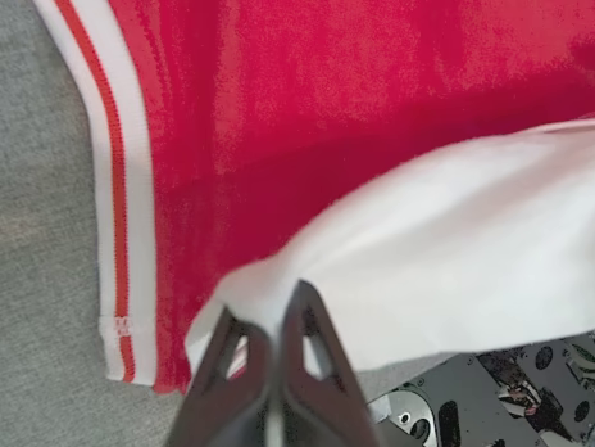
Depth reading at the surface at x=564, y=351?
Roughly 59 centimeters from the viewpoint.
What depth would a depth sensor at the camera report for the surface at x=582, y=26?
Looks like 25 centimeters.
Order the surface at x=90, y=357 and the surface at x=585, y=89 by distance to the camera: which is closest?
The surface at x=90, y=357 is closest.
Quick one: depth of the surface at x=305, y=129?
Around 20 centimeters.
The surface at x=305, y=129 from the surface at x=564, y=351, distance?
Best guess: 49 centimeters.
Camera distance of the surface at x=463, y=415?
The surface at x=463, y=415 sits about 59 centimeters away.
